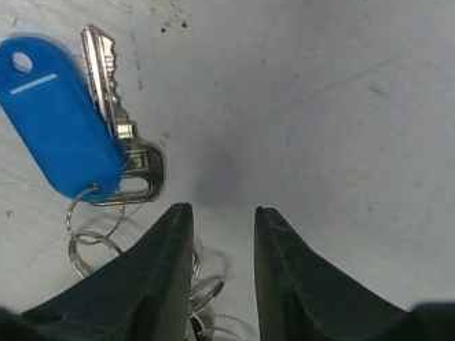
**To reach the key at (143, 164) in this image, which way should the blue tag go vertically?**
down

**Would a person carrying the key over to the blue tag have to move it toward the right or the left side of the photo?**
left

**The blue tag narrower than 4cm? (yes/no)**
yes

